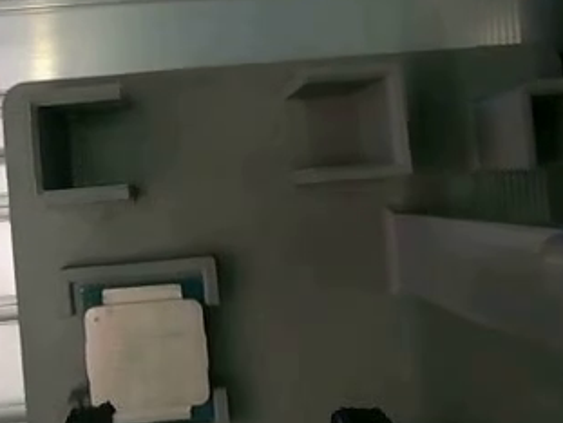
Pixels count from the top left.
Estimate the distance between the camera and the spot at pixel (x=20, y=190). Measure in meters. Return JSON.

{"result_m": 0.260}

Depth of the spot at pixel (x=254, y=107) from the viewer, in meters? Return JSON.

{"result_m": 0.272}

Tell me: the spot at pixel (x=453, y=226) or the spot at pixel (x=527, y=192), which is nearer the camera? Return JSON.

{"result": "spot at pixel (x=453, y=226)"}

